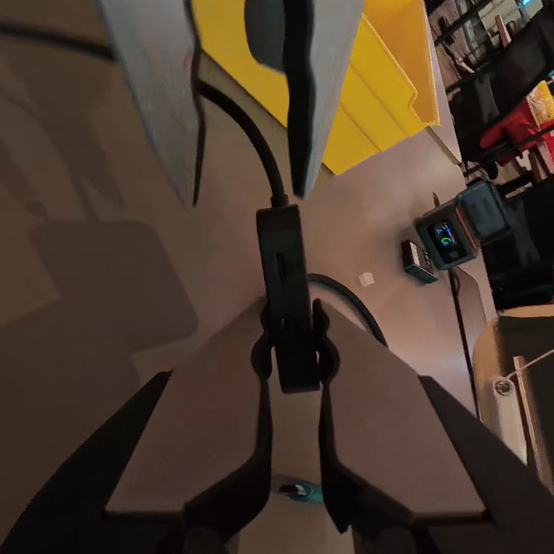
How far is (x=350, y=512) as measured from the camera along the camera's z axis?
65 millimetres

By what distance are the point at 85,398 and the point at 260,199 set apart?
18.9 centimetres

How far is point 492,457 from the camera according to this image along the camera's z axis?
66 millimetres

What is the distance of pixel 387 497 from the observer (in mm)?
59

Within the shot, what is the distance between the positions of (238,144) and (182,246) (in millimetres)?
112

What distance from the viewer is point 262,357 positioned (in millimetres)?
104

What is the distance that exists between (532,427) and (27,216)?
1.074ft

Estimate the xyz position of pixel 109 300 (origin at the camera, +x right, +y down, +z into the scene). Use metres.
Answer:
(-0.080, 0.013, 0.185)

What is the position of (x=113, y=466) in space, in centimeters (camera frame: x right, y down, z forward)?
(-3.1, 3.6, 6.8)

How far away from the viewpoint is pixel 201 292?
0.224 metres

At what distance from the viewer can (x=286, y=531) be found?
19.4 centimetres

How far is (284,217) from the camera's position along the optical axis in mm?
114

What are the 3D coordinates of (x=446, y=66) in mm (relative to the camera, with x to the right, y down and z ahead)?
(2174, -2587, 5095)

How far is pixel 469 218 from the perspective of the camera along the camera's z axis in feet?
1.616

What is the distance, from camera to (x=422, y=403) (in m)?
0.081

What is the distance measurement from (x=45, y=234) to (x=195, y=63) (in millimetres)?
112
